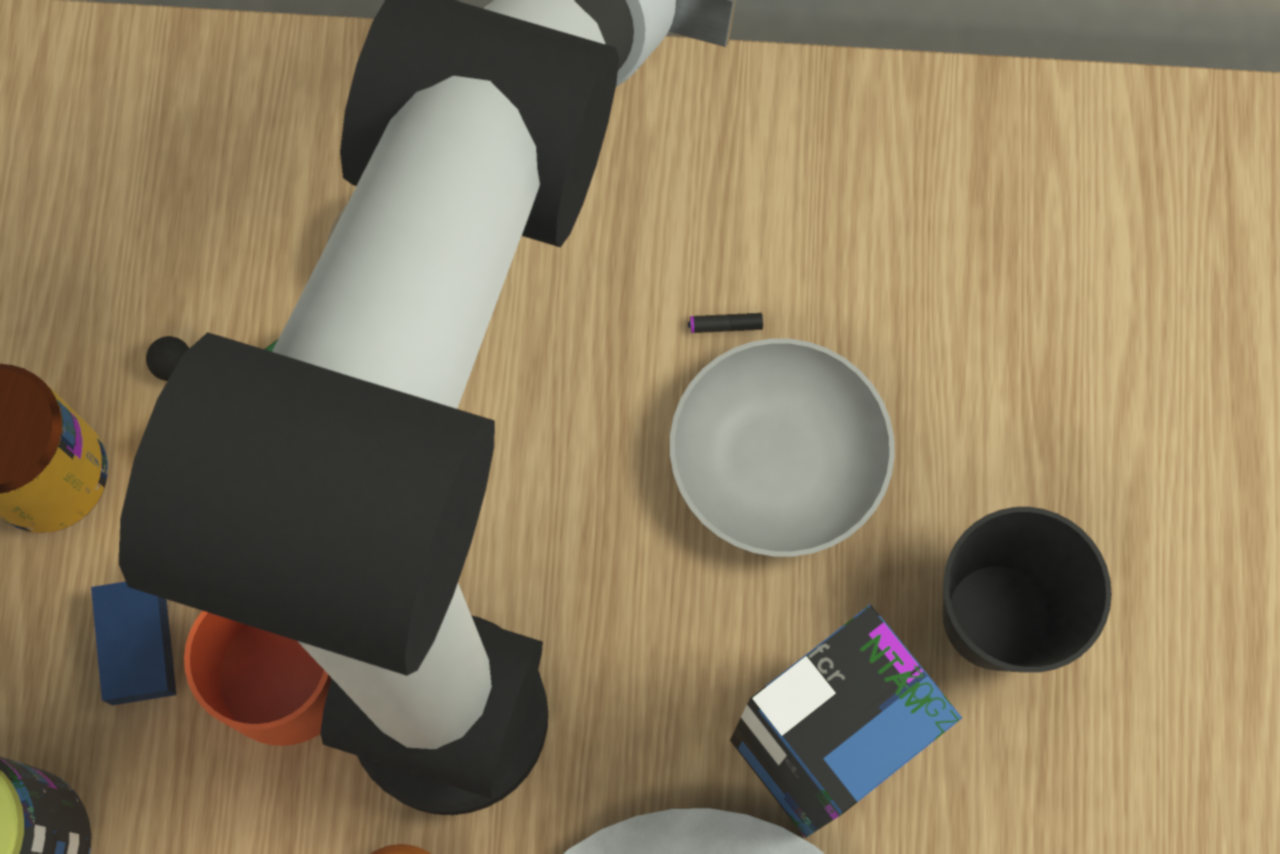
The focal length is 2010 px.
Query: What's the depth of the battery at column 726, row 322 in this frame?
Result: Around 1214 millimeters.
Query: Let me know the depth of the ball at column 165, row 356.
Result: Around 1189 millimeters.
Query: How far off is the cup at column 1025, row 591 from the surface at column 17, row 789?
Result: Around 572 millimeters.
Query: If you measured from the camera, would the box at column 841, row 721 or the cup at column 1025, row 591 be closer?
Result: The box.
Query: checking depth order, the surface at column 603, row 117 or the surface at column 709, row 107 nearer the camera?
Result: The surface at column 603, row 117.
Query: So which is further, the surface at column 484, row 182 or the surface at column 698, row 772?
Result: The surface at column 698, row 772.
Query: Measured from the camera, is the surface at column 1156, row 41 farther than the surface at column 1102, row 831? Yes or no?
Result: Yes.
